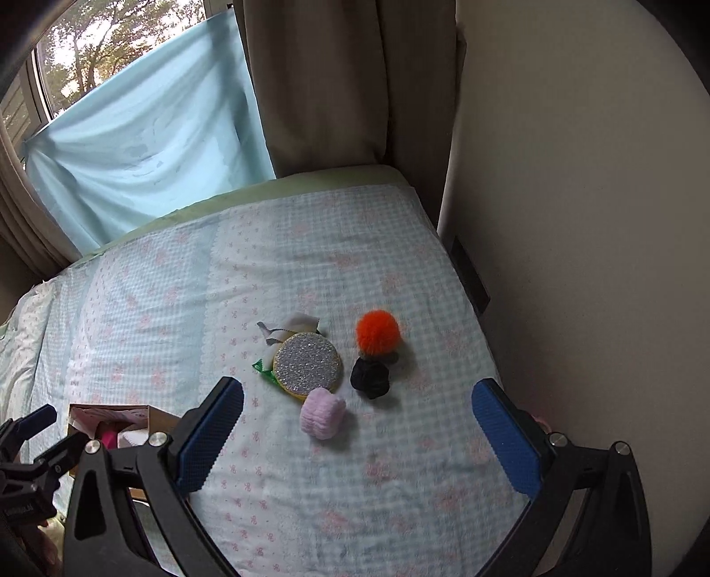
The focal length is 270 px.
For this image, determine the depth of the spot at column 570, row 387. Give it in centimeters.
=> about 37.0 centimeters
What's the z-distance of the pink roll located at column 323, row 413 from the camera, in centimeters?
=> about 34.0 centimeters
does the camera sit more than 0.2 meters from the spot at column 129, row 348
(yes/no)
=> yes
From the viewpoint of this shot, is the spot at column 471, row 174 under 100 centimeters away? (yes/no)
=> yes
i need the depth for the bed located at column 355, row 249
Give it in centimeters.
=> about 55.5 centimeters
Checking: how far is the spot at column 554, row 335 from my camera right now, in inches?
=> about 16.5 inches
